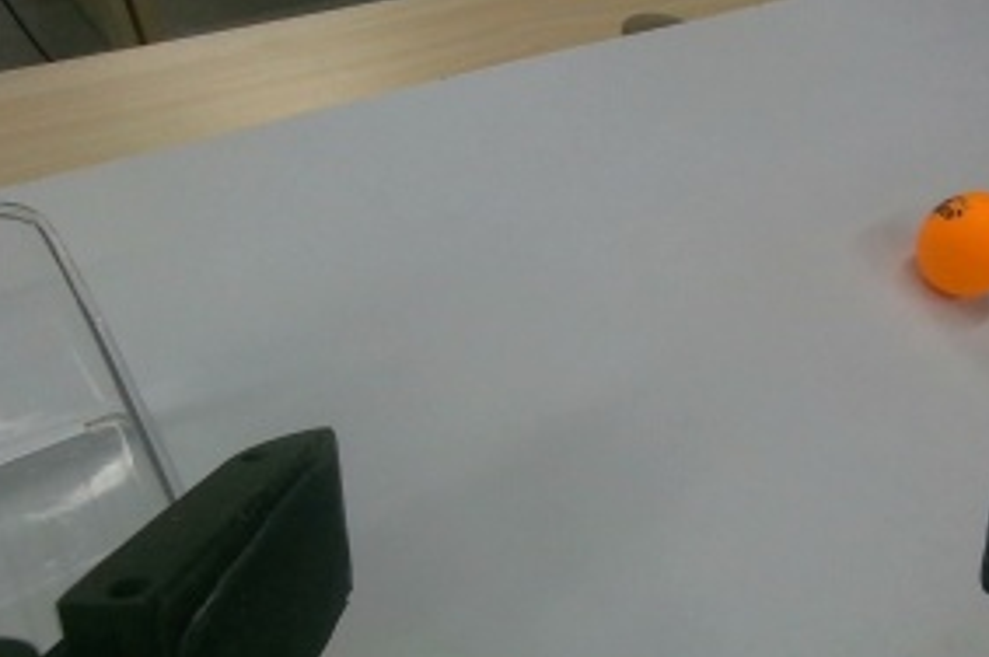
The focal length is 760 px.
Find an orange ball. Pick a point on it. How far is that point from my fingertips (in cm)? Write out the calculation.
Where the fingertips would meet: at (655, 466), depth ≈ 11.4 cm
Orange ball: at (973, 232), depth ≈ 28.2 cm
Forward = object depth − fingertip depth = 28.2 − 11.4 = 16.8 cm
Right of the fingertips ≈ 13.3 cm
Down from the fingertips ≈ -7.6 cm
Distance = √(forward² + right² + down²) = √(16.8² + 13.3² + (-7.6)²) = 22.7 cm
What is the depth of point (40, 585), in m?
0.19
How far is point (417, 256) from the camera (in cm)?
27.5
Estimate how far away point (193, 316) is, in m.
0.24
